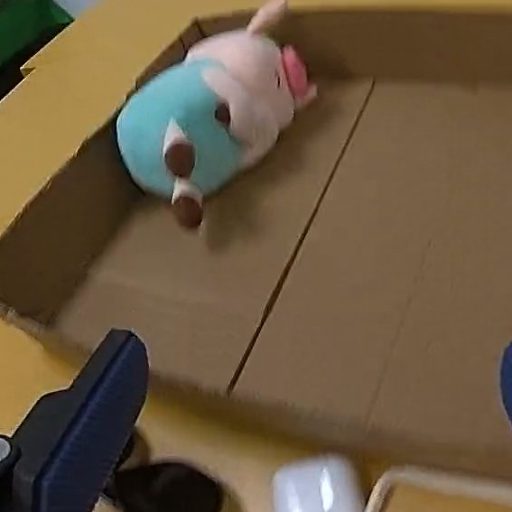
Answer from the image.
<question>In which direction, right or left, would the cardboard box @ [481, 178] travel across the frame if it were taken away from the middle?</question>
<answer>Right.</answer>
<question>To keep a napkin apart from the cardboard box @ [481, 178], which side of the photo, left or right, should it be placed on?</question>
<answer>Left.</answer>
